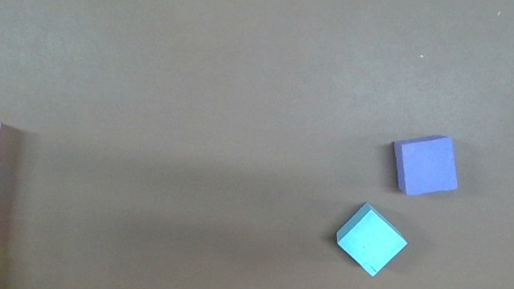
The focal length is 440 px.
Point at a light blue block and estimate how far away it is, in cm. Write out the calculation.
Position in the image: (368, 238)
Edges: (352, 257), (387, 222)
Apparent size = sqrt((387 - 352)**2 + (257 - 222)**2) = 49 px
True size ~ 5.9 cm
Depth = focal length * true size / apparent size = 440 * 5.9 / 49 = 53.0 cm
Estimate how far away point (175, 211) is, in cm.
58.9
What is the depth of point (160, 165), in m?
0.580
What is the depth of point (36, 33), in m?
0.561
